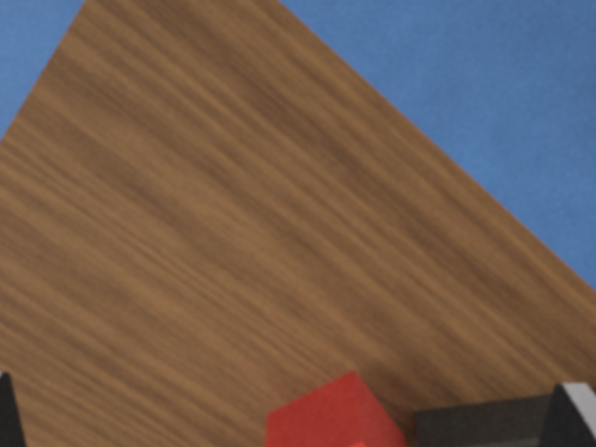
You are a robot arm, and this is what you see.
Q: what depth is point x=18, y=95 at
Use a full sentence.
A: Looking through the camera, point x=18, y=95 is about 262 mm away.
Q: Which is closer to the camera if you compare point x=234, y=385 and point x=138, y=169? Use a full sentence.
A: Between point x=234, y=385 and point x=138, y=169, the one closer to the camera is point x=138, y=169.
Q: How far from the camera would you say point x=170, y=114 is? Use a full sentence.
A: Point x=170, y=114 sits 263 mm from the camera.
